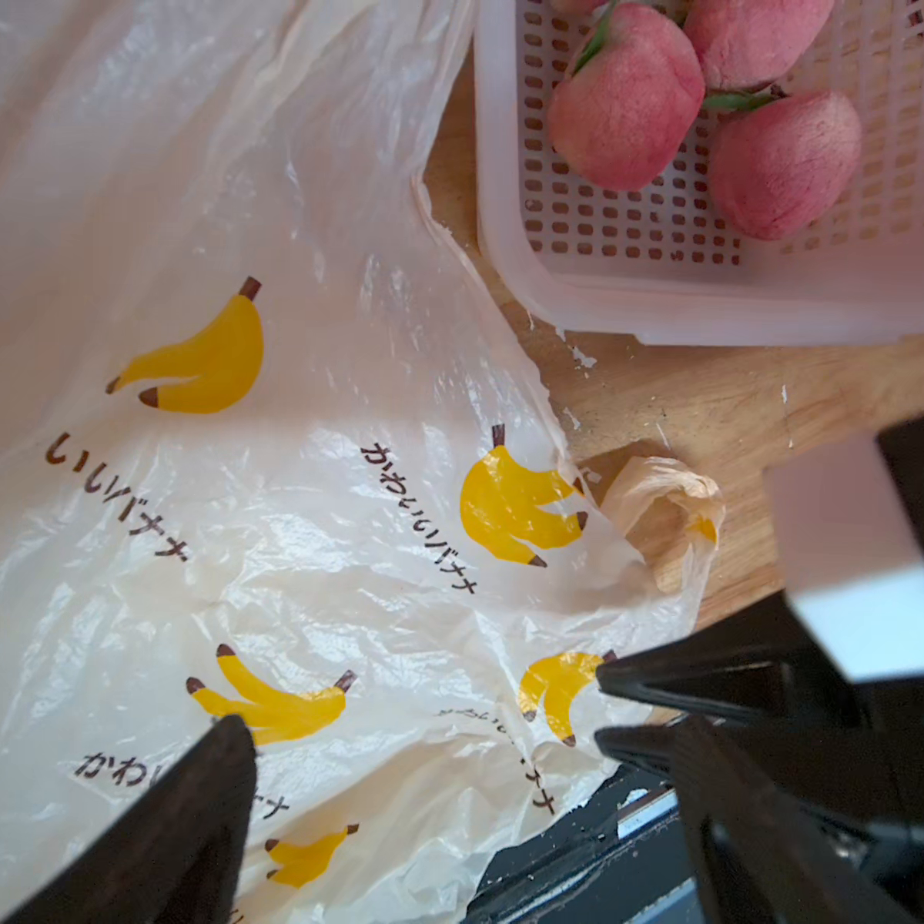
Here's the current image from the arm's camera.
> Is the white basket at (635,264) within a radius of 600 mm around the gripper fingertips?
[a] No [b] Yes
[b] Yes
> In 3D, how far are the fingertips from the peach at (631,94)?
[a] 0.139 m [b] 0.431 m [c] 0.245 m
[c] 0.245 m
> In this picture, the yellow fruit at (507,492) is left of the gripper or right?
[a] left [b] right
[b] right
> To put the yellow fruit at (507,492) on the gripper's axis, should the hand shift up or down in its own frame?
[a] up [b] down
[b] down
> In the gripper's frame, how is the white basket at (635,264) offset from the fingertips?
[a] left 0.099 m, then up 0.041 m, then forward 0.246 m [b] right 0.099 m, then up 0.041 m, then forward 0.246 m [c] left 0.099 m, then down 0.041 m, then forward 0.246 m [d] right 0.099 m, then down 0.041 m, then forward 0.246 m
[b] right 0.099 m, then up 0.041 m, then forward 0.246 m
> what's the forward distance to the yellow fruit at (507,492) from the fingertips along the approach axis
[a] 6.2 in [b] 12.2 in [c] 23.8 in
[a] 6.2 in
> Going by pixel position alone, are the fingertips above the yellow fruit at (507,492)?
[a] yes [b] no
[b] no
